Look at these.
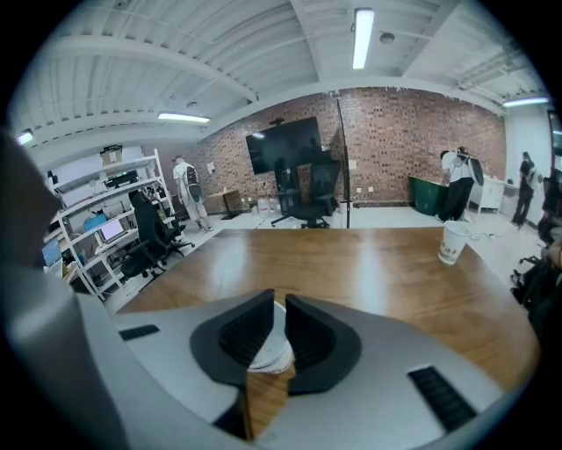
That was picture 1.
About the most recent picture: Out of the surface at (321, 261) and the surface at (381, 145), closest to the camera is the surface at (321, 261).
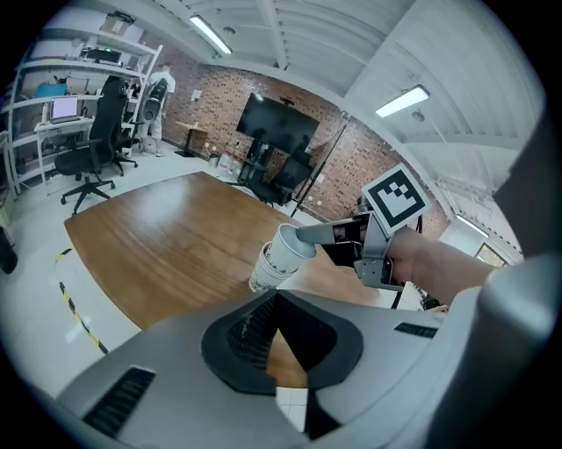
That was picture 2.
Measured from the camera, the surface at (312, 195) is 305 centimetres away.
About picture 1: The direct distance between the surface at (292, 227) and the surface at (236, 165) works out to 235 centimetres.
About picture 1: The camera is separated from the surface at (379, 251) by 30 centimetres.
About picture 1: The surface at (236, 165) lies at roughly 326 centimetres from the camera.
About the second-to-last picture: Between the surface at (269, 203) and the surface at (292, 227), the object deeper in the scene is the surface at (269, 203).
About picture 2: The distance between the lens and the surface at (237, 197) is 56 centimetres.
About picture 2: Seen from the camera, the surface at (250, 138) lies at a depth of 268 centimetres.
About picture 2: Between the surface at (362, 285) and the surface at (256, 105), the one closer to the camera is the surface at (362, 285).
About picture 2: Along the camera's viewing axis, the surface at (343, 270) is 48 centimetres out.
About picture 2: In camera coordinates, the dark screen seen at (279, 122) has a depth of 184 centimetres.
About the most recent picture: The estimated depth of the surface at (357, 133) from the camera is 232 centimetres.
